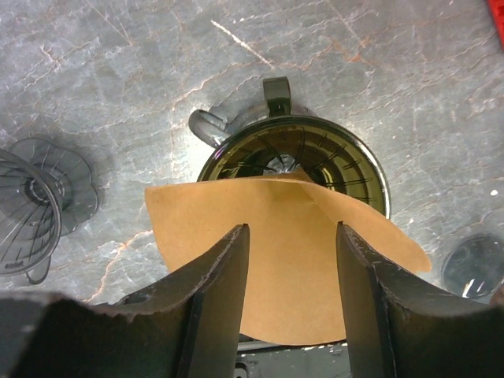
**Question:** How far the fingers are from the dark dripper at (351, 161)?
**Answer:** about 6.1 cm

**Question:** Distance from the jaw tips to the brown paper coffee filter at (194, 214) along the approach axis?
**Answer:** about 0.9 cm

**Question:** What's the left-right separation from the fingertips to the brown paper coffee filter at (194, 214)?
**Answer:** left 4.4 cm

